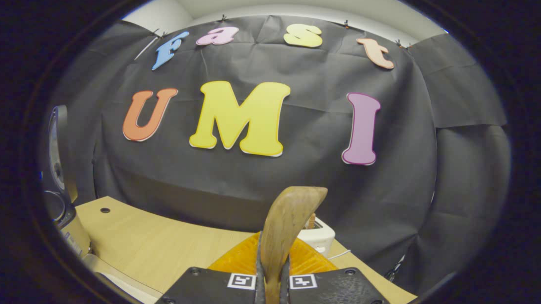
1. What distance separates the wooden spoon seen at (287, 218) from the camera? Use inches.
approx. 3.2 in
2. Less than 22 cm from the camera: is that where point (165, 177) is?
no
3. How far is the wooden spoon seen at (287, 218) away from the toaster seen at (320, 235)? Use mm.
approx. 294 mm
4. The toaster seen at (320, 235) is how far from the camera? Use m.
approx. 0.302 m
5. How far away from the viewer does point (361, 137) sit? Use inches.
approx. 20.8 in
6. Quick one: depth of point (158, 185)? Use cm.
approx. 52.8 cm
